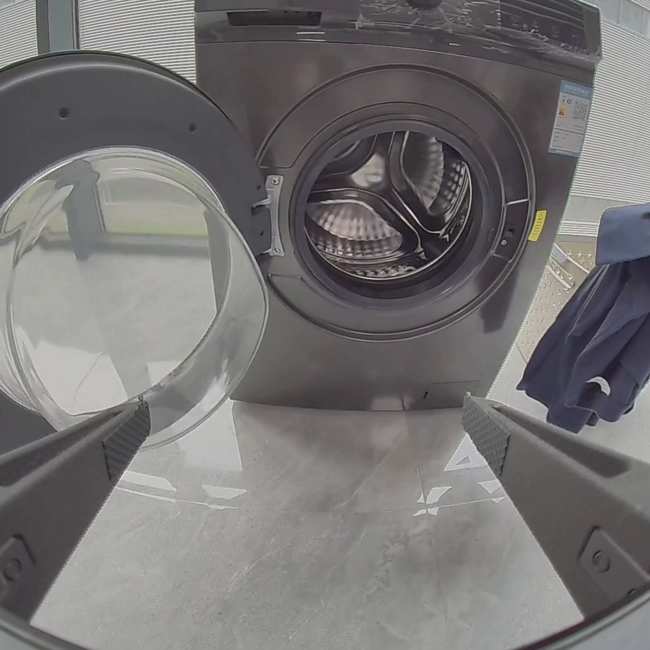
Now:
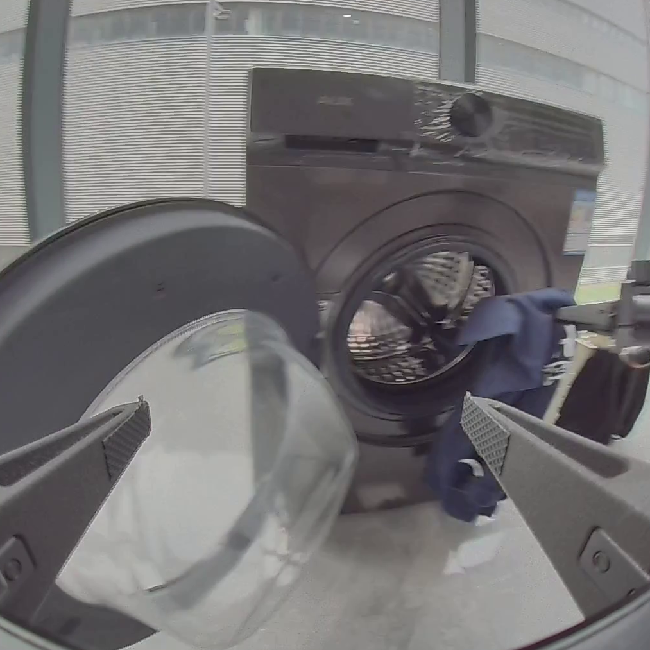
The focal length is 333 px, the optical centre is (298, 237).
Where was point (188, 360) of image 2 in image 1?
[89, 177]
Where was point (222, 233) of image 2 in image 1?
[127, 76]
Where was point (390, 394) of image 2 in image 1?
[359, 286]
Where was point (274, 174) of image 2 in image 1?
[220, 50]
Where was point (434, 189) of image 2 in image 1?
[384, 63]
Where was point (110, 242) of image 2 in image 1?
[24, 74]
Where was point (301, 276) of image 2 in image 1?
[229, 135]
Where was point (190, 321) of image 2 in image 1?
[95, 146]
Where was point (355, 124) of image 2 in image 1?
out of view
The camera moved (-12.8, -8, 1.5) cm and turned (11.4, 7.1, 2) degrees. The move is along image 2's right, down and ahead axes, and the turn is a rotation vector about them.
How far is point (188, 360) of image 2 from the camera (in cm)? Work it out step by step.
Match in image 1: (89, 177)
Lens distortion: too large to triangulate
Estimated depth: about 21.3 cm
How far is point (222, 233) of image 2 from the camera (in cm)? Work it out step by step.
Match in image 1: (127, 76)
Lens distortion: too large to triangulate
Estimated depth: about 23.3 cm
